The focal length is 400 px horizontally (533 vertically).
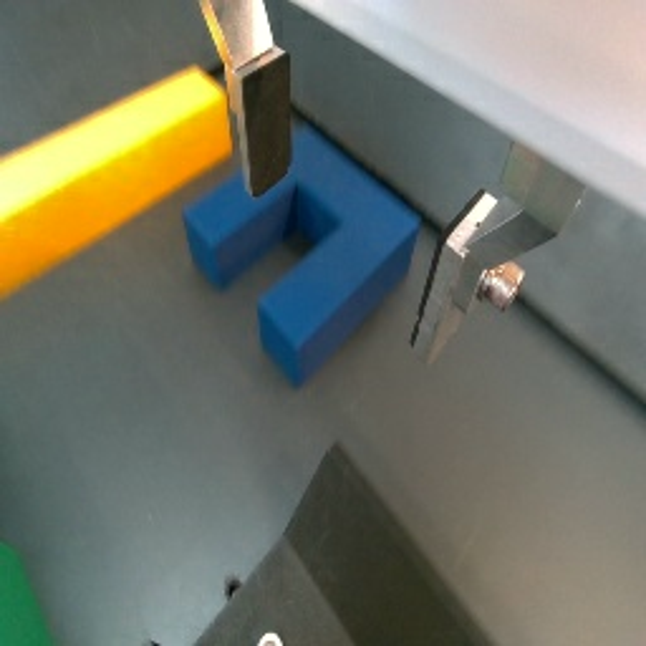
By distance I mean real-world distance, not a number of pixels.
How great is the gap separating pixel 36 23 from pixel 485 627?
1.278 ft

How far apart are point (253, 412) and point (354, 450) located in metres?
0.05

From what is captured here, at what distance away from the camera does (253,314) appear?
9.25 inches

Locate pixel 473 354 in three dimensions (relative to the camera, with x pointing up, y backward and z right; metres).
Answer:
(-0.012, -0.227, 0.091)

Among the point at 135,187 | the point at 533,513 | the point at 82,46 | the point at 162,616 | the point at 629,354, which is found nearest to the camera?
the point at 162,616

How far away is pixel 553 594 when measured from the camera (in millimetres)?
171

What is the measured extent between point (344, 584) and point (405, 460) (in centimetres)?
5.9

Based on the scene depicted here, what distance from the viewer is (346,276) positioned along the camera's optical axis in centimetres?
21.1

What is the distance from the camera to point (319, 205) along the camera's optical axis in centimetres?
24.0

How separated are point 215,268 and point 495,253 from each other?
0.17m

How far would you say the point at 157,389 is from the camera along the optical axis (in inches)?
8.24

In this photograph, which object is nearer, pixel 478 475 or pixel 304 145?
pixel 478 475

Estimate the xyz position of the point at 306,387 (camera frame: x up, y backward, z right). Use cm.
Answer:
(-2.5, -21.4, -0.5)

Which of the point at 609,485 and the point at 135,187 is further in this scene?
the point at 135,187

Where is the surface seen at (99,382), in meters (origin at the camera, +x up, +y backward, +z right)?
(-0.023, -0.210, -0.115)

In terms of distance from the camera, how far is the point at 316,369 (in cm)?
21.8

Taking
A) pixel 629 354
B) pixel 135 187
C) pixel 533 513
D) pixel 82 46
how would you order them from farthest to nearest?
pixel 82 46 > pixel 135 187 > pixel 629 354 > pixel 533 513

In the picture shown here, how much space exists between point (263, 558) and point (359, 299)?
110mm

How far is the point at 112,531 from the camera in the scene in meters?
0.18

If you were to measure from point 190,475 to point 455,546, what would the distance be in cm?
12.6

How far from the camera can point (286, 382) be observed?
215mm

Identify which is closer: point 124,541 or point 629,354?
point 124,541

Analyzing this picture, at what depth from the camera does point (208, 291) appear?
0.24 m
